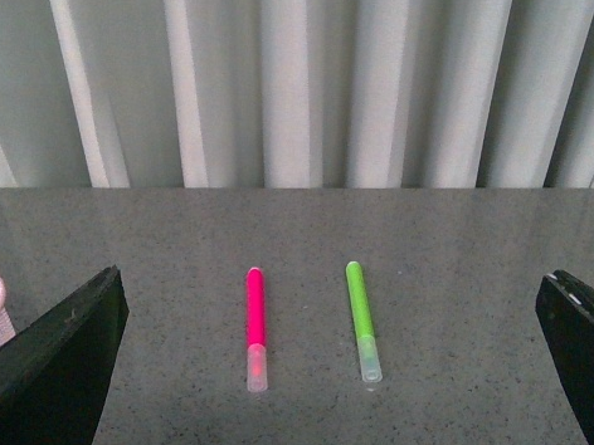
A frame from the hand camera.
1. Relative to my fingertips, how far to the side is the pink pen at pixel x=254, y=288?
Left by 3.5 cm
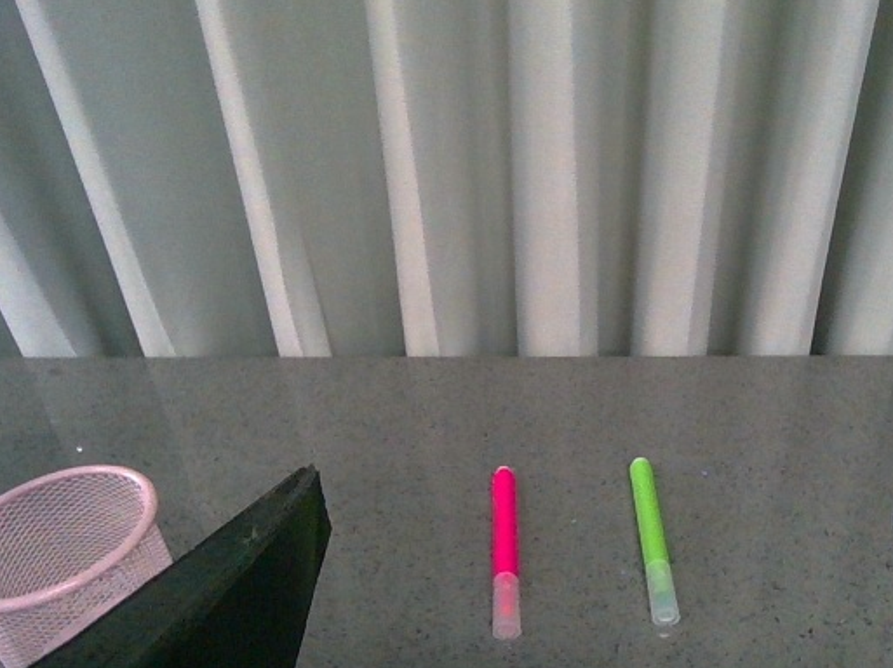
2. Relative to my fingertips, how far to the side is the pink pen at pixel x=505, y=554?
Left by 3.2 cm
